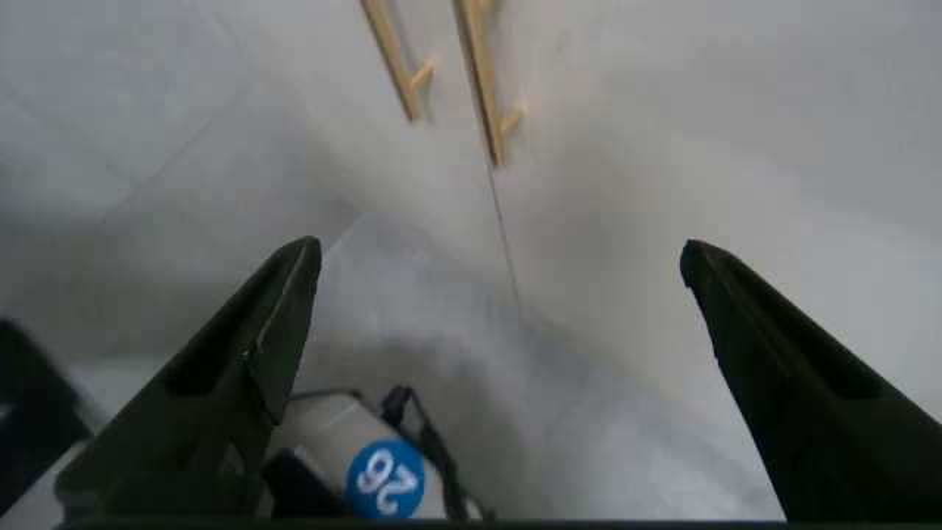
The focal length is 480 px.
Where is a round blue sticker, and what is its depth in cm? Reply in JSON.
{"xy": [387, 470], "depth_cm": 58.5}
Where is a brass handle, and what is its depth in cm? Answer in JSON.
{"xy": [406, 81], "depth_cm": 34.5}
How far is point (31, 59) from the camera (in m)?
0.486
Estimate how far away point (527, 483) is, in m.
0.768
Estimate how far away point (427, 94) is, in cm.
36.8
